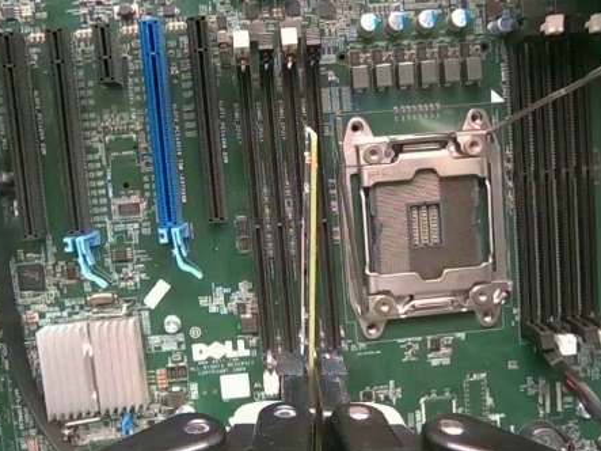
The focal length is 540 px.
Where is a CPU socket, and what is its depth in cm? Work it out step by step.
Pixel: (425, 194)
Edges: (417, 134), (431, 314)
Size in the image = √((431 - 417)² + (314 - 134)²) = 181 px
True size ≈ 8.4 cm
Distance = focal length × true size / size in the image = 540 × 8.4 / 181 = 25.1 cm
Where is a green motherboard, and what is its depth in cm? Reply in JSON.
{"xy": [210, 345], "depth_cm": 25.2}
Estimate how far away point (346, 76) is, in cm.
24.6
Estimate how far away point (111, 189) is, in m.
0.24
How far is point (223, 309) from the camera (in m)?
0.25
